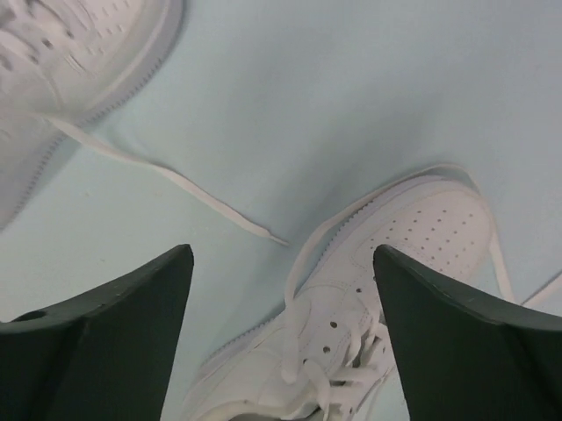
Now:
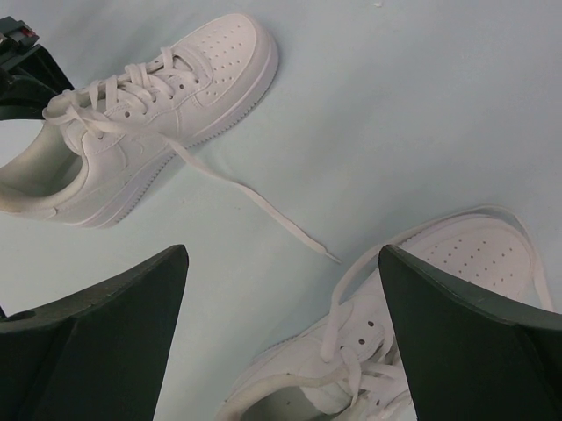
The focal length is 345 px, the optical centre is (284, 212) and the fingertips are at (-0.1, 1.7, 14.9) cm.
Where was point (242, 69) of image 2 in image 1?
[134, 14]
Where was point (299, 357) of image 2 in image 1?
[257, 378]
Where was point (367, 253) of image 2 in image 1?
[316, 232]
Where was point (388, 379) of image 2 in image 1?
[358, 385]
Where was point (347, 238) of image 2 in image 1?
[292, 216]
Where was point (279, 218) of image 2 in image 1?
[210, 202]
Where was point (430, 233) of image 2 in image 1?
[384, 204]
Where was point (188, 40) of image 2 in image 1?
out of view
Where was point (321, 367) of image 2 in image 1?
[285, 390]
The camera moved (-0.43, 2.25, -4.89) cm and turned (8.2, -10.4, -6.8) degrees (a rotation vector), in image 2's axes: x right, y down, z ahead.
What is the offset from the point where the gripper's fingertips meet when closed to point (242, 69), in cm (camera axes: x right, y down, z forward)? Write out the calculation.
Same point in image 1: (134, 14)
Lens distortion: small, but the shift is too small to rely on once the turn is undone
Estimated depth ≈ 30.8 cm
Right of the camera = (x - centre x) · depth / focal length = (242 - 284) · 30.8 / 345 = -3.7 cm
Down from the camera = (y - centre y) · depth / focal length = (69 - 212) · 30.8 / 345 = -12.8 cm
From the fingertips = (right, down, depth) - fingertips = (-3.7, -12.8, 30.8) - (-0.1, 1.7, 14.9) = (-3.6, -14.5, 15.9) cm
Between the fingers? no
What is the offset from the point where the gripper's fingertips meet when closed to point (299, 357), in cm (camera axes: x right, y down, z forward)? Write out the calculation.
Same point in image 1: (257, 378)
Lens distortion: small
Without the rotation = (257, 378) rotated by (-8.2, 10.4, 6.8) degrees = (296, 442)
Parallax in y = 442 - 357 = 85 px
Pixels from centre = 442 - 212 = 230 px
Depth = (focal length · move down - pixels from centre · move ahead) / parallax = (345 · 2.25 - 230 · (-4.89)) / 85 = (776.25 - (-1124.7)) / 85 = 1900.95 / 85 = 22.4 cm
Right of the camera = (x - centre x) · depth / focal length = (299 - 284) · 22.4 / 345 = 1.0 cm
Down from the camera = (y - centre y) · depth / focal length = (357 - 212) · 22.4 / 345 = 9.4 cm
From the fingertips = (right, down, depth) - fingertips = (1.0, 9.4, 22.4) - (-0.1, 1.7, 14.9) = (1.1, 7.7, 7.5) cm
Between the fingers? no
